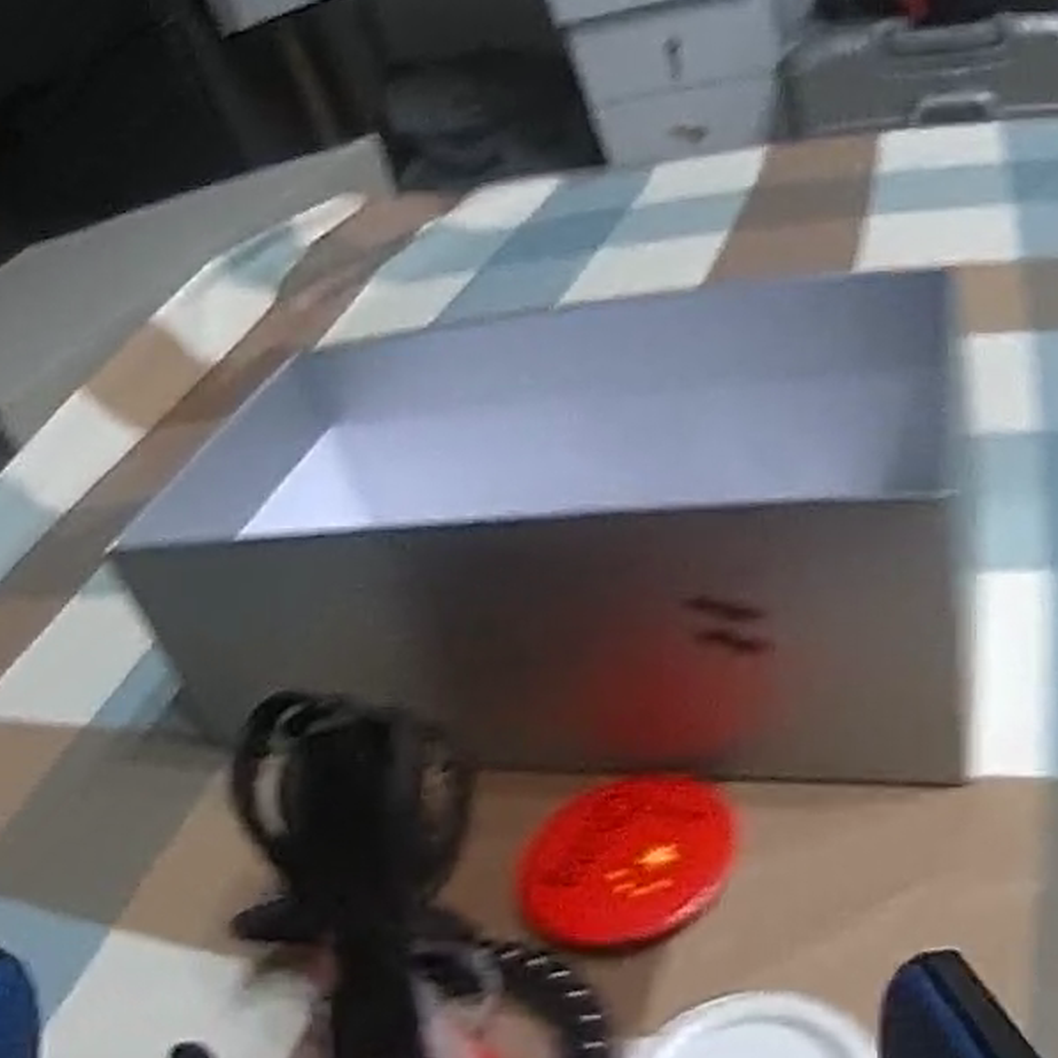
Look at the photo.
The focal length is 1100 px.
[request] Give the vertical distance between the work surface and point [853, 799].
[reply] about 0.0 centimetres
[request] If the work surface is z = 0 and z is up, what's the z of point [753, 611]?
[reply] about 4.4 centimetres
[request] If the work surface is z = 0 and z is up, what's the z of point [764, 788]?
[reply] about 0.0 centimetres
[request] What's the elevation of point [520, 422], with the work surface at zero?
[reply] about 3.2 centimetres
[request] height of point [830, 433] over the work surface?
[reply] about 2.2 centimetres
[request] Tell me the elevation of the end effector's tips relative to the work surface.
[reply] about 5.6 centimetres
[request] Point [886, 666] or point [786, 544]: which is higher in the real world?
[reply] point [786, 544]
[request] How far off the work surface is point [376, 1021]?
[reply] about 4.0 centimetres
